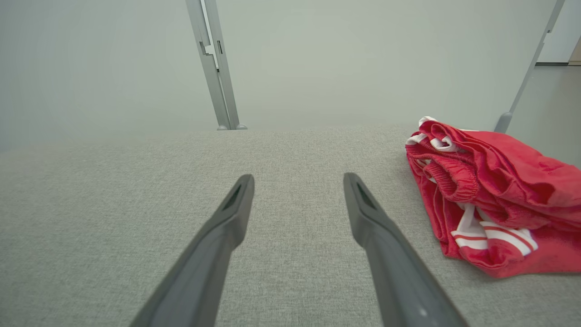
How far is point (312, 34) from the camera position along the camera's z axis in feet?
2.08

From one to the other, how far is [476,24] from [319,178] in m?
0.73

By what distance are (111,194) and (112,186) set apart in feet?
0.06

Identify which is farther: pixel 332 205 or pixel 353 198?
pixel 332 205

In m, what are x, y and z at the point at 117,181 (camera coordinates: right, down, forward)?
(-0.237, 0.026, 0.304)

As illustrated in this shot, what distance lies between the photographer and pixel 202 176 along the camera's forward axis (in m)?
0.30

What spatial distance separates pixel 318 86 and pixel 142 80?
1.842 ft

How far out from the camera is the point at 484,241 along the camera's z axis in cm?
18.5

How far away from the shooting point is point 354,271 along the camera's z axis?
0.19m

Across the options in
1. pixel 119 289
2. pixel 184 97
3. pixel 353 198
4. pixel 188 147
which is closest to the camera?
pixel 353 198

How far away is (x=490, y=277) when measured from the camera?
176mm

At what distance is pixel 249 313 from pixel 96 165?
350mm

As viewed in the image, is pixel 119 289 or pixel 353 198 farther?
pixel 119 289

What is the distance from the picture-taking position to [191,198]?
26.8 cm

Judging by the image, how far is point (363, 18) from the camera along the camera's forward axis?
614 mm

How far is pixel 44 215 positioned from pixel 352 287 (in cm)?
36.0

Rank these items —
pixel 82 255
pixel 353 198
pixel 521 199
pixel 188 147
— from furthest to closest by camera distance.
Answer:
1. pixel 188 147
2. pixel 82 255
3. pixel 521 199
4. pixel 353 198

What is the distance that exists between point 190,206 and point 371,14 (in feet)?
2.21

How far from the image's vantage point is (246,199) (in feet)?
0.31

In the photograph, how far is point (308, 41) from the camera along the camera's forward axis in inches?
25.43

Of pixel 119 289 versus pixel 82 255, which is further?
pixel 82 255

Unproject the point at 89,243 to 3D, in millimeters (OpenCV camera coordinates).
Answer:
(-205, 82, 222)

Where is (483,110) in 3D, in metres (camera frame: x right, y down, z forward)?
(0.678, -0.184, 0.759)
